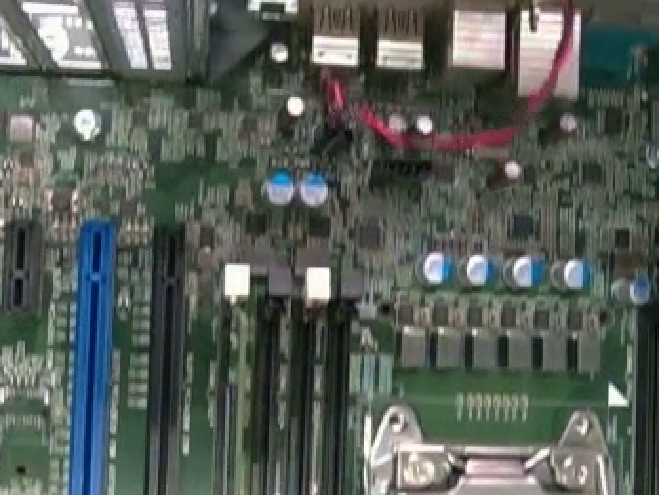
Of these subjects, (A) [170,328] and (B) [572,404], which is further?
(B) [572,404]

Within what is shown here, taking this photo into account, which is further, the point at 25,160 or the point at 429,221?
the point at 429,221

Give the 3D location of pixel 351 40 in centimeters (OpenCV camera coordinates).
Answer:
(0.6, -5.7, 21.0)

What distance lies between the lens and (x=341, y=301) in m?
0.206

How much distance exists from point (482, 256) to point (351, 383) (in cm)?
5.4

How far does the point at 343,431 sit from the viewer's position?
0.716 ft

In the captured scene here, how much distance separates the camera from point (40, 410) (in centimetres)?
20.5

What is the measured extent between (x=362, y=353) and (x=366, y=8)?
0.320 ft

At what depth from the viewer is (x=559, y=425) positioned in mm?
232

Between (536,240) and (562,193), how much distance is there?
0.017 m

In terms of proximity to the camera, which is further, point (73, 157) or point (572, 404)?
point (572, 404)

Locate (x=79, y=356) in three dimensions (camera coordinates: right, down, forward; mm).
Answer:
(-70, 31, 202)

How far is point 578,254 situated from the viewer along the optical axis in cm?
23.6

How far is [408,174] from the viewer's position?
0.219 metres

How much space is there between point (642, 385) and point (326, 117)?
0.125m

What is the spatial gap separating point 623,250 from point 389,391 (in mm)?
84

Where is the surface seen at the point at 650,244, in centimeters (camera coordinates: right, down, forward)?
(9.7, -0.1, 24.1)

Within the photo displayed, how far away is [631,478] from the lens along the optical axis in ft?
0.776

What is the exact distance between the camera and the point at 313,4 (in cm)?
20.3

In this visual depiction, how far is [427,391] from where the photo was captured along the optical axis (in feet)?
0.740

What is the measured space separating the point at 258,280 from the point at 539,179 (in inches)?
3.59
